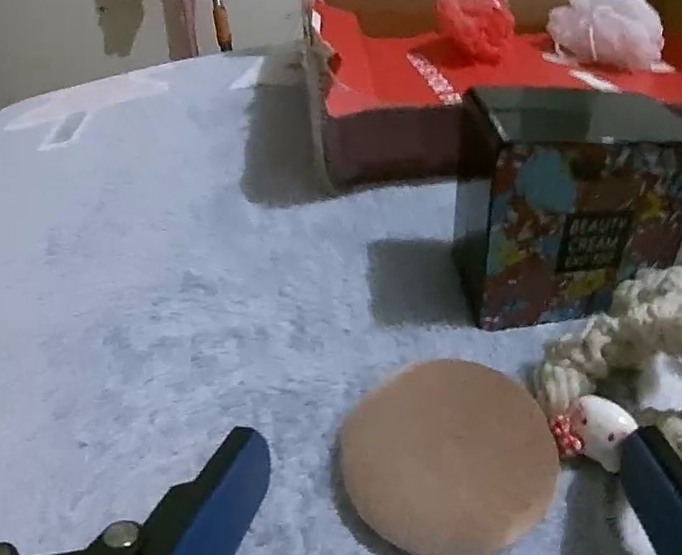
The estimated depth of the cream crocheted scrunchie at (673, 347) from the camera is 0.098 metres.
Looking through the camera, the round tan puff at (449, 470) is about 0.106 metres away.
The spot at (285, 252) is more remote from the camera than the patterned black box at (578, 221) by 0.061 metres.
Of the spot at (494, 266) and the spot at (466, 539), the camera is farther from the spot at (494, 266).
Comparing how far the spot at (217, 520) and the spot at (674, 2) are from the camera, the farther is the spot at (674, 2).
